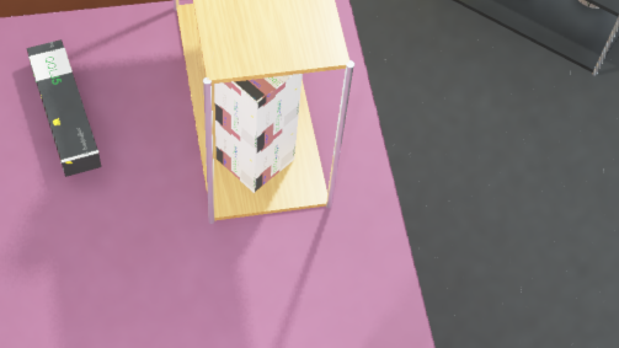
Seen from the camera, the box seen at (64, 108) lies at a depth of 1.5 metres.
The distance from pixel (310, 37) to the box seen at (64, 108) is 0.4 metres.
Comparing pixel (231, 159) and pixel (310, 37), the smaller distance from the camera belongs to pixel (310, 37).
